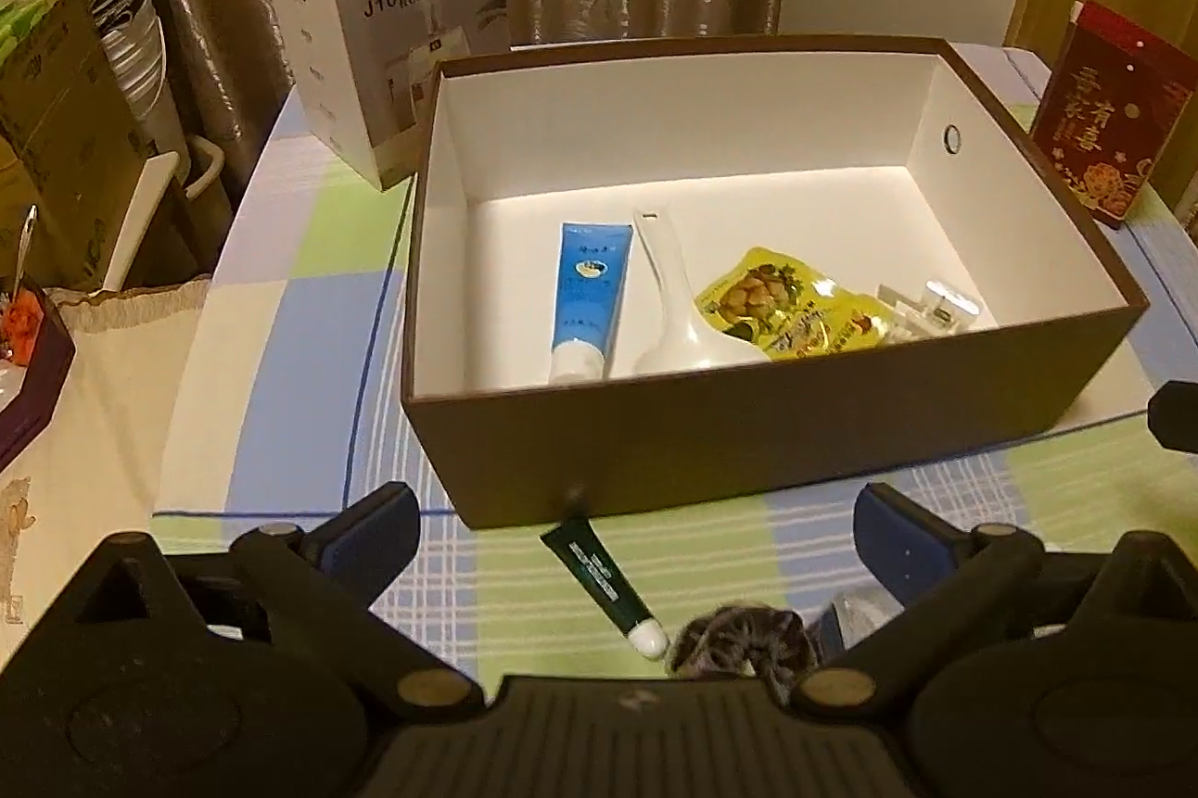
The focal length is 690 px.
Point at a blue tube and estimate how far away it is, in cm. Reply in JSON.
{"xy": [592, 257], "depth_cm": 42.9}
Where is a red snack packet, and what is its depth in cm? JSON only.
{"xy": [1116, 94], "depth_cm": 40.5}
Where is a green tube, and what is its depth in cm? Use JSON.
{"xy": [570, 541], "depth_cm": 32.1}
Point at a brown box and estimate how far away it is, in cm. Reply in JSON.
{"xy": [860, 157], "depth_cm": 49.2}
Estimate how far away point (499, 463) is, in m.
0.275
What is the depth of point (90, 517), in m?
0.564
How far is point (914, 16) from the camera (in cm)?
87.9
